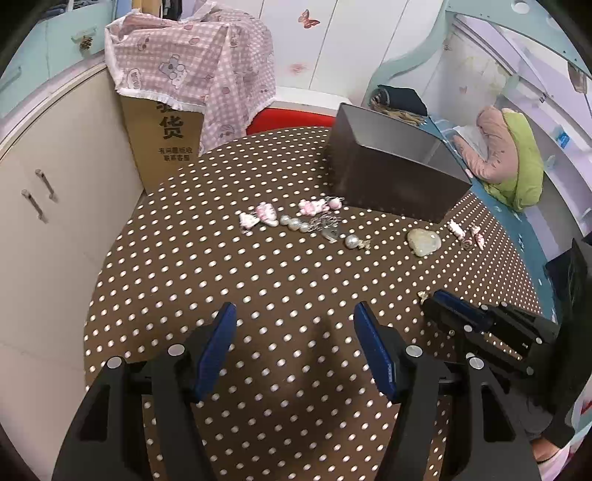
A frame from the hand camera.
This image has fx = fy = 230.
Operator: What's the z-distance of point (415, 290) from the camera (cm)?
Robot: approx. 18 cm
Operator: What's the z-distance of the cardboard carton at (163, 141) from the camera (cm)?
Robot: approx. 74 cm
Operator: What's the z-distance of point (384, 382) from the camera (cm)?
Robot: approx. 7 cm
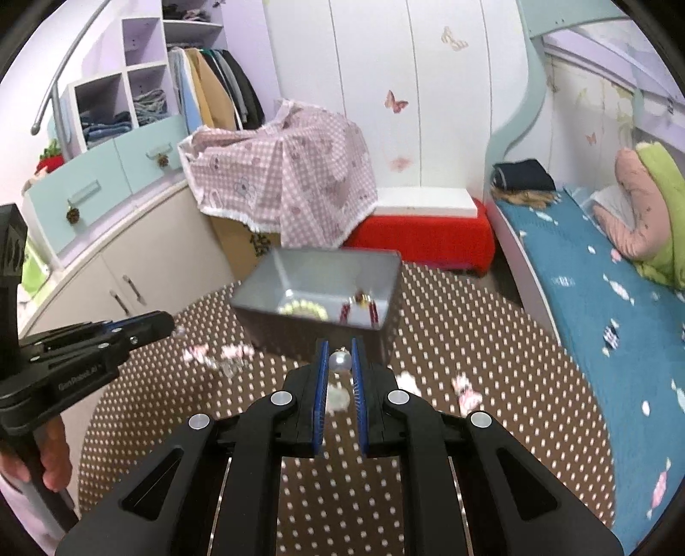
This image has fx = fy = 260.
Operator: What's the z-distance of point (246, 235) from the camera (cm)?
Robot: approx. 101 cm
Operator: What's the z-distance of the desk at (492, 342) from the camera (cm)?
Robot: approx. 23 cm
Operator: What's the z-distance of the pink checked cloth at (300, 171) from the camera (cm)?
Robot: approx. 81 cm
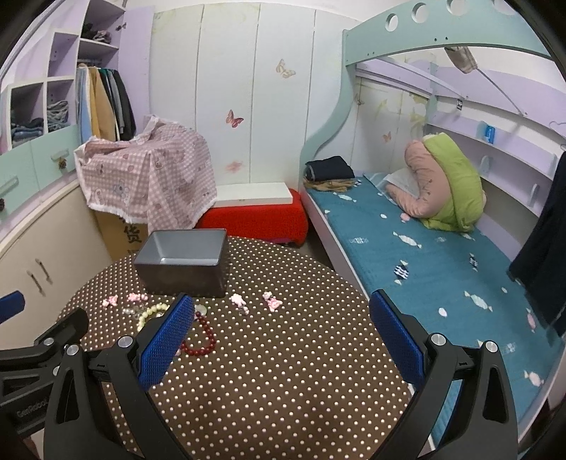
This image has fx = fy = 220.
Operator: What's the z-distance of point (165, 336) from the camera (cm)?
Robot: approx. 7 cm
Operator: What's the z-distance of the bunk bed at (406, 226) from the camera (cm)?
Robot: approx. 111 cm
Operator: What's the z-distance of point (410, 113) from the camera (cm)?
Robot: approx. 144 cm
